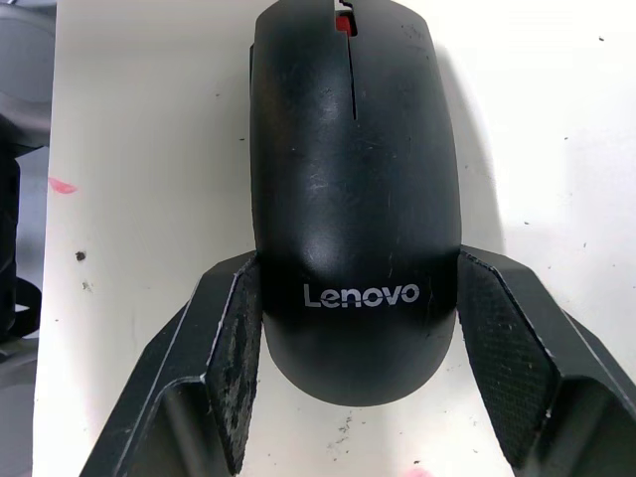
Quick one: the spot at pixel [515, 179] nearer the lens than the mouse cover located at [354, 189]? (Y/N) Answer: N
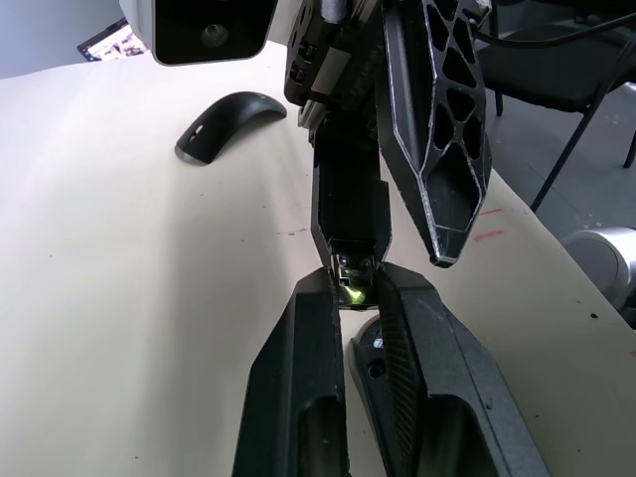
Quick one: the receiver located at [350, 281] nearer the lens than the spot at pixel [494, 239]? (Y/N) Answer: Y
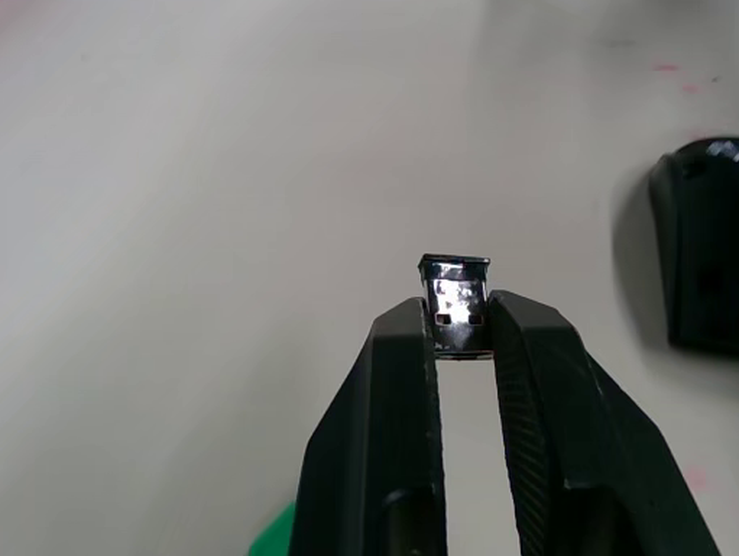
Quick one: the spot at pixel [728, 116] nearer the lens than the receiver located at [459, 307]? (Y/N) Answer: N
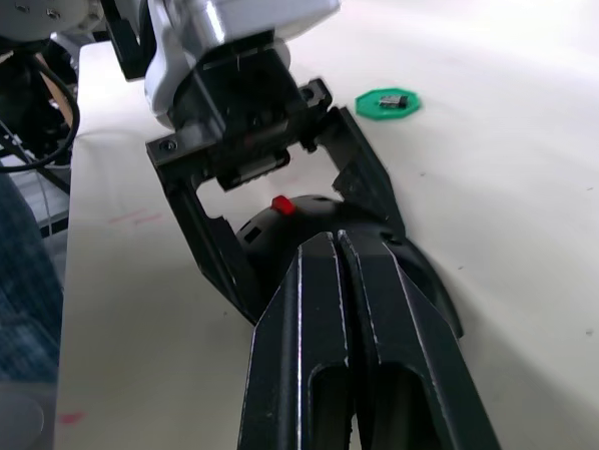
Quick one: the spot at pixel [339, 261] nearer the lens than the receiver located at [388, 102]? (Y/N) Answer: Y
